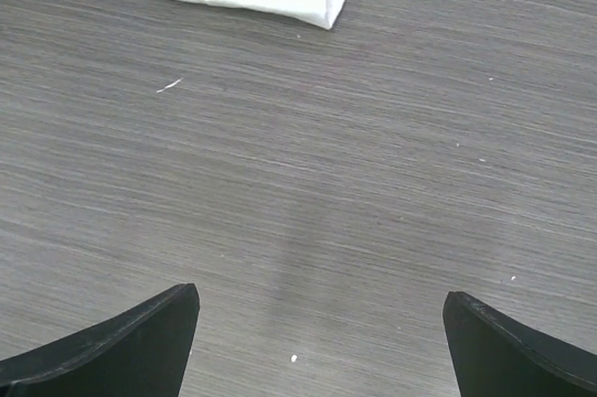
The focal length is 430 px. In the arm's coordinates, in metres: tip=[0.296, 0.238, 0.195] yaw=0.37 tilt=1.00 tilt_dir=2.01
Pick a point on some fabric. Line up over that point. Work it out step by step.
Fabric: pixel (316, 4)
Spot straight below the gripper: (346, 303)
Error right in the picture: about -0.020 m
Error up in the picture: about 0.213 m
Picture right, in the arm's axes = (cos(yaw), sin(yaw)) = (cos(0.37), sin(0.37)) = (0.932, 0.362)
Picture up, in the arm's axes = (-sin(yaw), cos(yaw)) = (-0.362, 0.932)
Move = error right * picture right + error up * picture up = -0.020 * (0.932, 0.362) + 0.213 * (-0.362, 0.932) = (-0.096, 0.191) m
New position = tip + move = (0.296, 0.238) + (-0.096, 0.191) = (0.200, 0.429) m
Distance to move = sqrt((-0.096)^2 + 0.191^2) = 0.214 m
Already lined up (within 0.02 m)? 0.214 >= 0.02, so no
